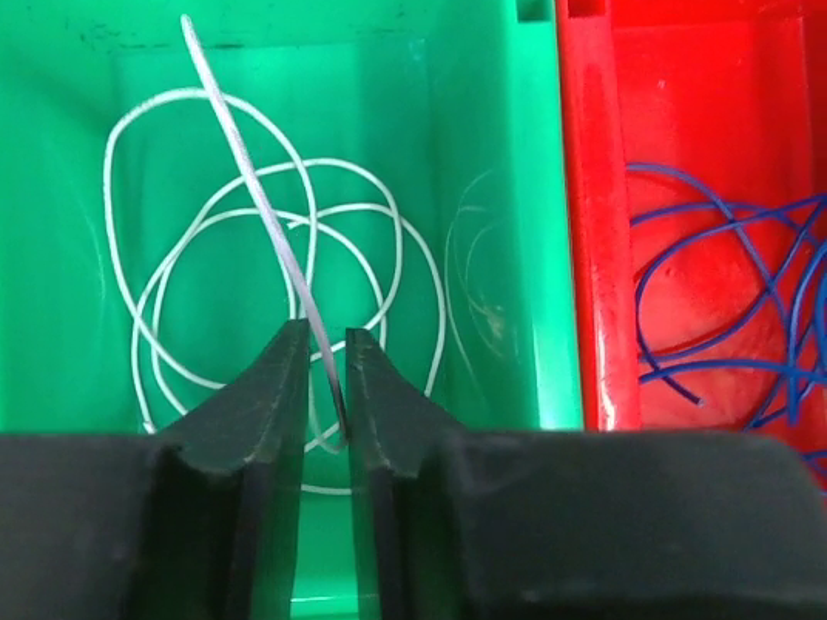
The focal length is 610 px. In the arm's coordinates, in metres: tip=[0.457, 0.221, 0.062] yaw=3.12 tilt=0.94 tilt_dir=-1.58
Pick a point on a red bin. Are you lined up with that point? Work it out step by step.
Red bin: at (580, 212)
Where the gripper would land if lowered vertically: (327, 338)
Offset right in the image ~ 0.048 m
Offset up in the image ~ 0.027 m
Image right, in the arm's axes = (cos(yaw), sin(yaw)) = (cos(3.12), sin(3.12)) = (-1.000, 0.022)
Image up, in the arm's axes = (-sin(yaw), cos(yaw)) = (-0.022, -1.000)
Move = offset right * image right + offset up * image up = 0.048 * (-1.000, 0.022) + 0.027 * (-0.022, -1.000) = (-0.049, -0.026) m
Goal = tip + move = (0.457, 0.221) + (-0.049, -0.026) = (0.408, 0.195) m
Length of the move = sqrt((-0.049)**2 + (-0.026)**2) = 0.055 m
Lined up (within 0.02 m)? 0.055 >= 0.02, so no
